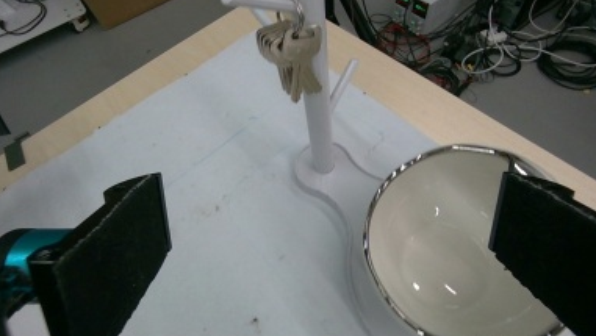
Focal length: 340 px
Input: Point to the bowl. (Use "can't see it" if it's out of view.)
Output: column 454, row 258
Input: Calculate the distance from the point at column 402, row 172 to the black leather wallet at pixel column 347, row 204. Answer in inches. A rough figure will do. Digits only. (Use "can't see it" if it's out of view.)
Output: can't see it
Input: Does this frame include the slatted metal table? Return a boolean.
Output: false
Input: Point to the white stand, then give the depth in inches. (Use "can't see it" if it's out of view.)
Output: column 318, row 124, 11 in
